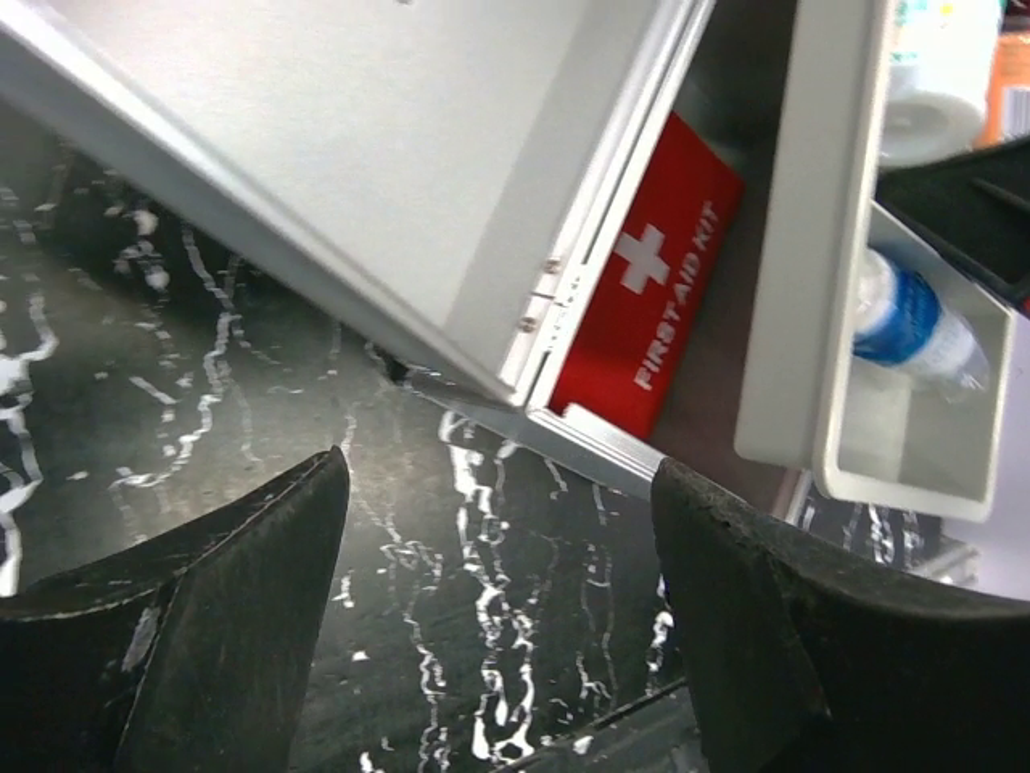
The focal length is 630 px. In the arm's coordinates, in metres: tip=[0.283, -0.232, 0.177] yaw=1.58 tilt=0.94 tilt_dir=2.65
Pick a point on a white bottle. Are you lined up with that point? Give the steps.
White bottle: pixel (910, 334)
Where the gripper would land if lowered straight down: (307, 408)
Offset right in the picture ≈ 0.154 m
Offset up in the picture ≈ 0.034 m
Picture right, in the arm's axes = (cos(yaw), sin(yaw)) = (cos(1.58), sin(1.58)) = (-0.009, 1.000)
Picture up, in the arm's axes = (-sin(yaw), cos(yaw)) = (-1.000, -0.009)
Move = offset right × picture right + offset up × picture up = 0.154 × (-0.009, 1.000) + 0.034 × (-1.000, -0.009) = (-0.035, 0.154) m
Goal = tip + move = (0.283, -0.232) + (-0.035, 0.154) = (0.248, -0.078) m
Distance to move = √((-0.035)² + 0.154²) = 0.158 m
Lined up (within 0.02 m)? 0.158 ≥ 0.02, so no
